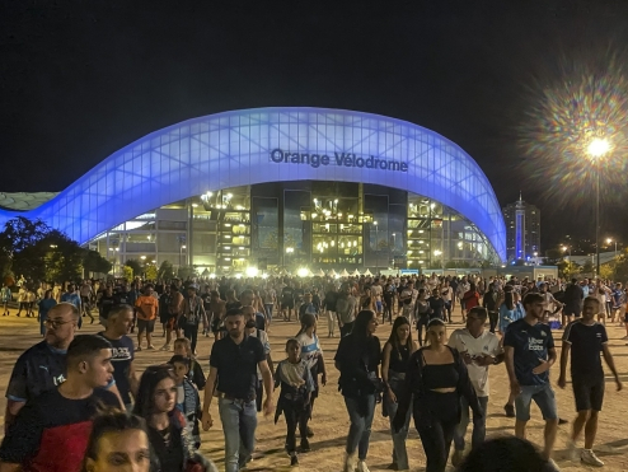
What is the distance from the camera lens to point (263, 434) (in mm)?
7014

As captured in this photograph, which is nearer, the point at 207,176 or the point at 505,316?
the point at 505,316

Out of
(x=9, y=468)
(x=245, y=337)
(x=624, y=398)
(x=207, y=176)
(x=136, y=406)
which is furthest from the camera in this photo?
(x=207, y=176)

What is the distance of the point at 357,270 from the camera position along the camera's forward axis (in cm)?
5560

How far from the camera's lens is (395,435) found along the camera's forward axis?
5460 millimetres

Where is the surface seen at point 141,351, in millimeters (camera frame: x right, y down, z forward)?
(-4046, 2723, 13534)

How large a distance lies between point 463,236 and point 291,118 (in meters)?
22.0

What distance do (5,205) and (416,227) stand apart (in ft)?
173

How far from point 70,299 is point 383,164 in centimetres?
4645

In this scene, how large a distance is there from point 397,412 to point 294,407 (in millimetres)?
1392

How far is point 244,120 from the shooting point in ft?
180

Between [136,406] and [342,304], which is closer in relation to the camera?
[136,406]

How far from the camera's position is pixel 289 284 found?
2381 centimetres

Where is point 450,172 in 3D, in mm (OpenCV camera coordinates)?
(14855, -6902, 61908)

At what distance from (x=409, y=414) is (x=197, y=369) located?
7.15ft

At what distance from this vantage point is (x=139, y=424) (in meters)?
2.07

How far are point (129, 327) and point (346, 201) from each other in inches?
2098

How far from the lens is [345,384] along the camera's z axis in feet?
18.1

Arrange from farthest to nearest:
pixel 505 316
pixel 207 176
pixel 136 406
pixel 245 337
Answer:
pixel 207 176
pixel 505 316
pixel 245 337
pixel 136 406

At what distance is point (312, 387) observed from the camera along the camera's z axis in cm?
624

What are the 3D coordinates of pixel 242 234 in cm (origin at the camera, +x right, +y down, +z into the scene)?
(-674, -11, 5416)

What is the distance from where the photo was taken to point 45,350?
3727mm

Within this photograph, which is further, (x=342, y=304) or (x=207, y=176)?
(x=207, y=176)
